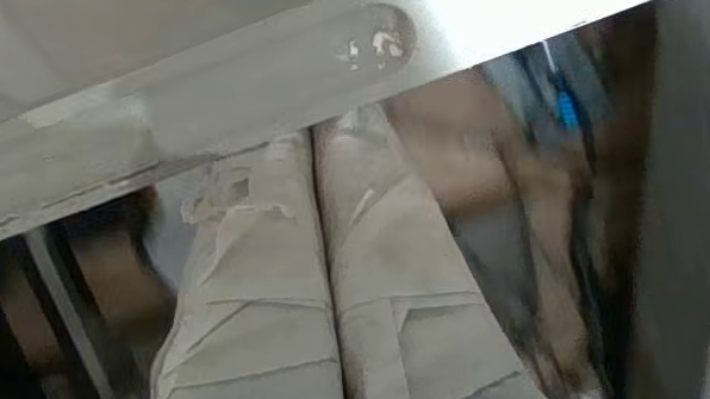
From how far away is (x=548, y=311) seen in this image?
127.0 centimetres

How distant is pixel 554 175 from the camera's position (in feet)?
3.526

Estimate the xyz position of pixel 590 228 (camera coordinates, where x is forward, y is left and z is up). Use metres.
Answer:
(1.164, -0.328, -0.038)

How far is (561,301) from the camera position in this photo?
126.3 centimetres

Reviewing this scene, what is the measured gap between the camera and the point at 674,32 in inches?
30.44

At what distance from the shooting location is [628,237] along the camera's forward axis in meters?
1.185

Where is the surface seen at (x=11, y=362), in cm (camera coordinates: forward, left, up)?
(64.5, 30.1, -14.4)

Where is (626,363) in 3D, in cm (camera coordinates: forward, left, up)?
(131.7, -41.9, -25.7)

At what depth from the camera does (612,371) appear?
4.568 ft

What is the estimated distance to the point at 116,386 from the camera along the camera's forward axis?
617 millimetres

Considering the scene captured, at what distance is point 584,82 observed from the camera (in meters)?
0.911

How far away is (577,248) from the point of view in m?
1.192
